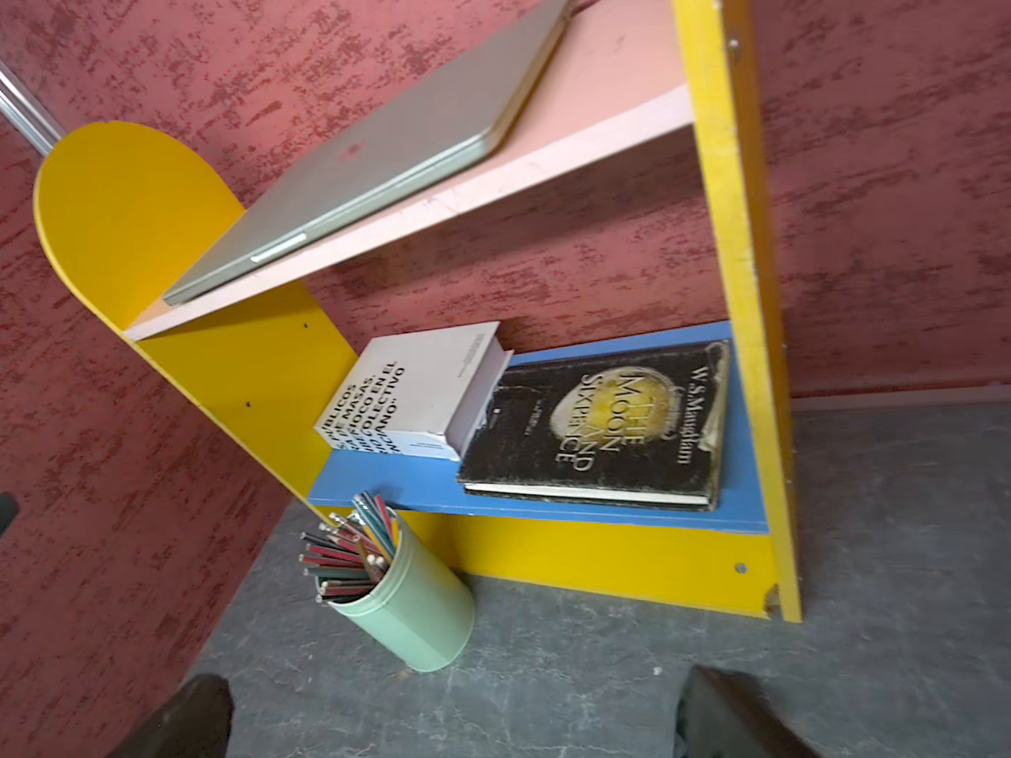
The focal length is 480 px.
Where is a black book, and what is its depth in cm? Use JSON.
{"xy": [603, 428], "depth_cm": 41.7}
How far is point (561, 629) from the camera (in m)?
0.496
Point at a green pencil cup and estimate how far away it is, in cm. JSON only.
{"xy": [416, 611], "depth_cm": 47.9}
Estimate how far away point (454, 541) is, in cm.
63.1
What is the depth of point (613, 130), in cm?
18.3
